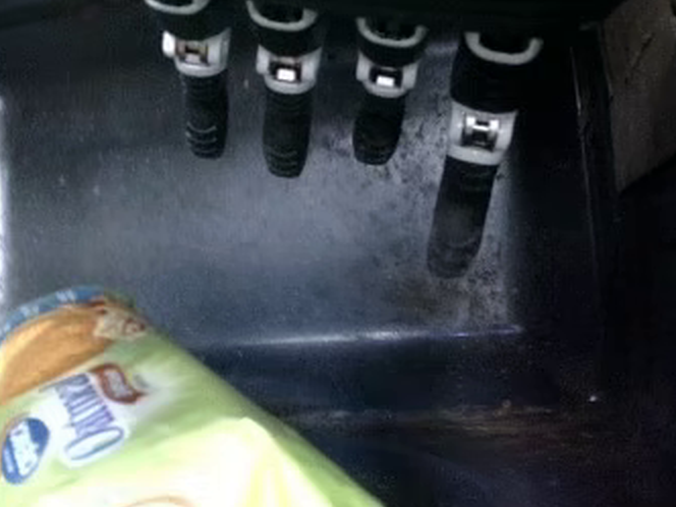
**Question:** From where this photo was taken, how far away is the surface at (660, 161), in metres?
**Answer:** 0.151 metres.

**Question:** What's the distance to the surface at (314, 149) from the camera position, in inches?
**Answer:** 12.8 inches.

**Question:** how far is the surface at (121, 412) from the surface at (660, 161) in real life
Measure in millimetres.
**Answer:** 117 millimetres.

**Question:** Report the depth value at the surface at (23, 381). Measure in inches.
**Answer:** 5.2 inches.

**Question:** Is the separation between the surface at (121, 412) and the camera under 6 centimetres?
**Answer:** No.

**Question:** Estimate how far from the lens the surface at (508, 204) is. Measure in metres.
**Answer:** 0.307 metres.

